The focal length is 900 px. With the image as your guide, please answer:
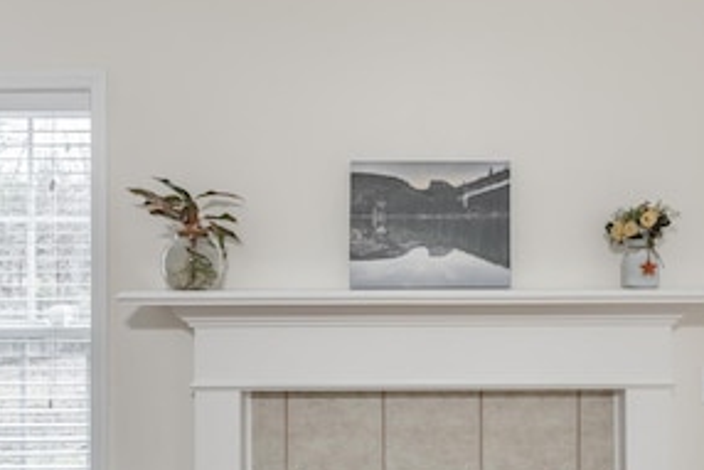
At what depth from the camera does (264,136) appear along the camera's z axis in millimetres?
3069

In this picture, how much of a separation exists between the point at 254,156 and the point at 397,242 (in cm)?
56

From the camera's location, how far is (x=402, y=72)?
120 inches

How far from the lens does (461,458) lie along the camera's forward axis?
2932mm

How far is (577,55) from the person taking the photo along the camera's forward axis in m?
3.00

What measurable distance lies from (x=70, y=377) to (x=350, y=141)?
4.04 feet

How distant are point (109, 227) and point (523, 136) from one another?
1400mm

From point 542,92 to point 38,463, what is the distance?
2.09 meters

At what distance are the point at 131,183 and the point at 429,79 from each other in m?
1.04

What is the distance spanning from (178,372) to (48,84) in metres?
1.04

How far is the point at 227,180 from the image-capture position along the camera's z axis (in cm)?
307

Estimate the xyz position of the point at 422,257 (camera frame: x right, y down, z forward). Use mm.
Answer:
(231, 75, 2929)

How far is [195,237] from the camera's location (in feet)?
9.52

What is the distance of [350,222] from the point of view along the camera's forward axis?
9.77ft

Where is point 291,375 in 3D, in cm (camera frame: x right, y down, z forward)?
(-19, 45, 288)

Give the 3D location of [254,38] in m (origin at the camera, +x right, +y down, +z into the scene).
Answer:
(-0.31, -0.64, 3.10)

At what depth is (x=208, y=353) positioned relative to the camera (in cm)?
291

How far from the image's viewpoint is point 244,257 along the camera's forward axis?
3.04 m
